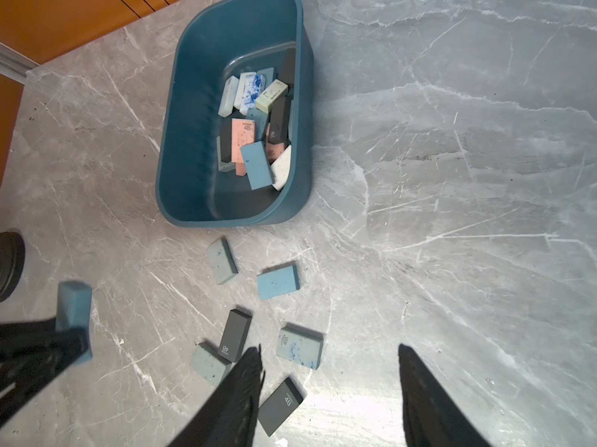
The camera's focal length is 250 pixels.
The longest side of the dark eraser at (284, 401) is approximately 5 centimeters.
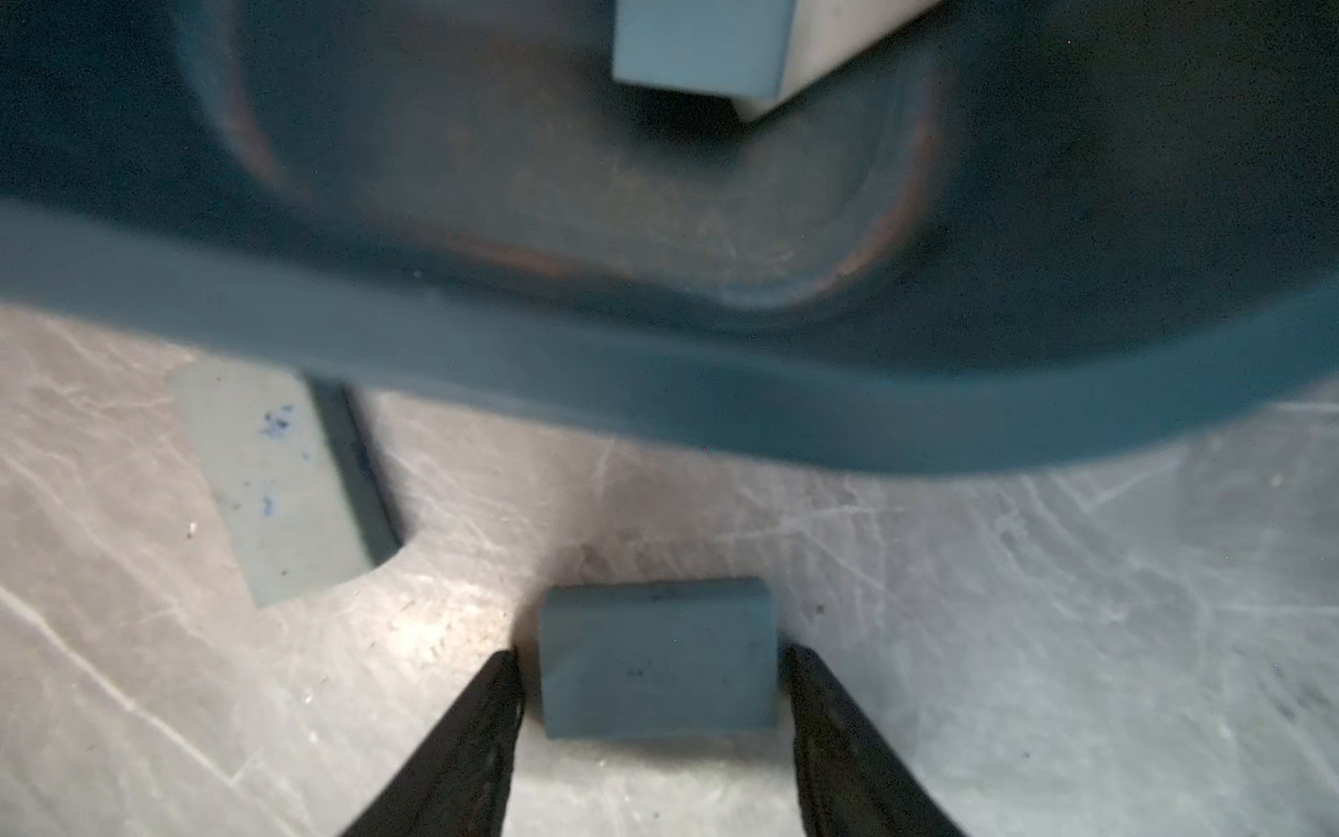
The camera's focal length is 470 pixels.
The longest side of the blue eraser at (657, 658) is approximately 4 centimeters.
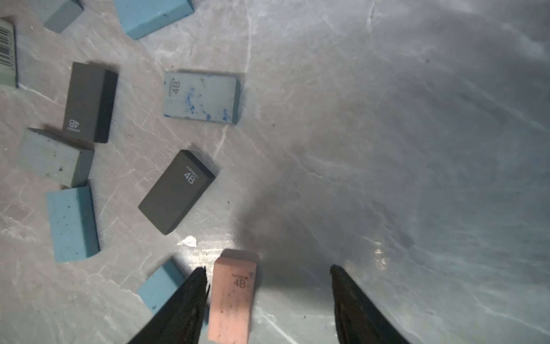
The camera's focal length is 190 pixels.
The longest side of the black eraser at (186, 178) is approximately 5 centimeters.
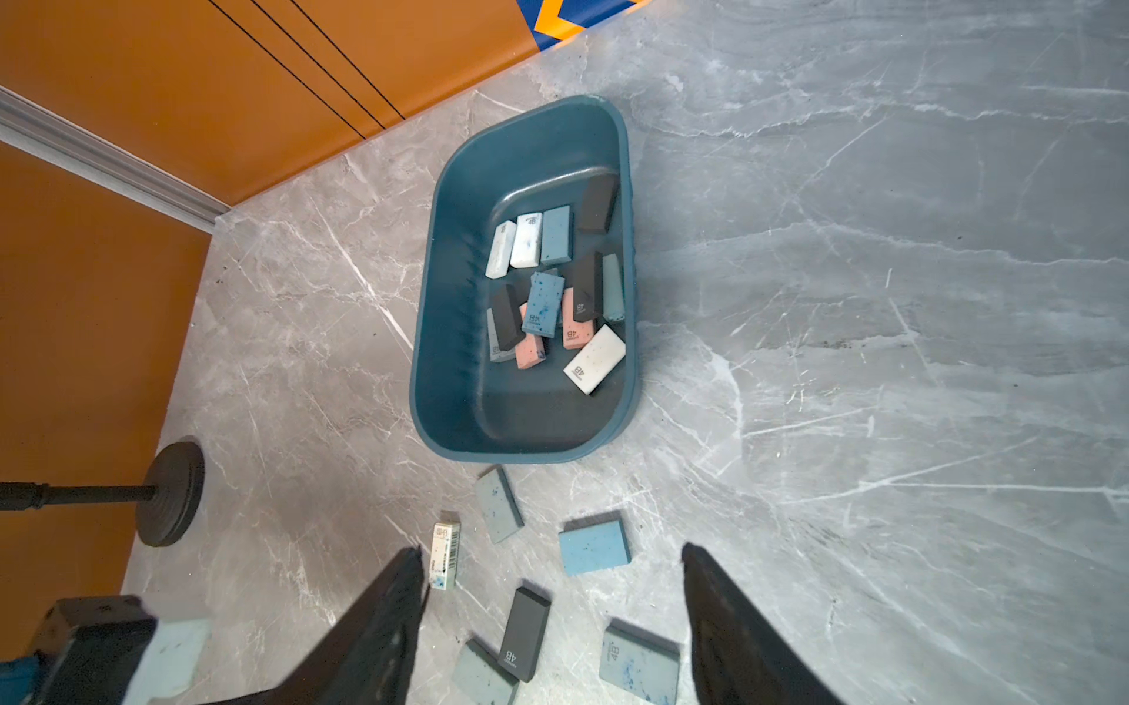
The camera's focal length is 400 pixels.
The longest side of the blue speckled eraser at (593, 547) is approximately 4 centimeters.
